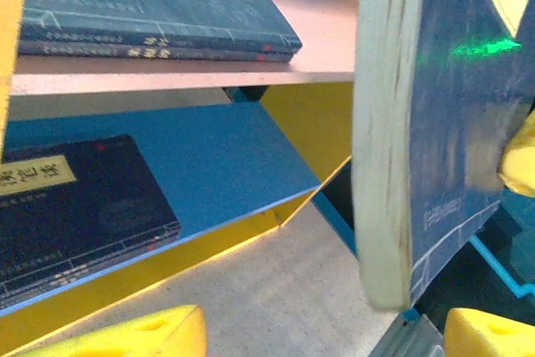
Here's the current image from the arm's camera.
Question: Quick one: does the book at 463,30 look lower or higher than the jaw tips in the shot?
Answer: Higher.

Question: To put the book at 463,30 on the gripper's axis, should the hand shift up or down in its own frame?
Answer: Up.

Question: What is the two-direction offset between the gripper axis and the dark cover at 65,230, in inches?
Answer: 9.4in left and 5.0in down.

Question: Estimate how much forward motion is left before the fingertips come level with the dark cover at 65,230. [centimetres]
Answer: ~22.5cm.

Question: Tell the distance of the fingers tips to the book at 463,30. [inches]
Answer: ~3.4in.

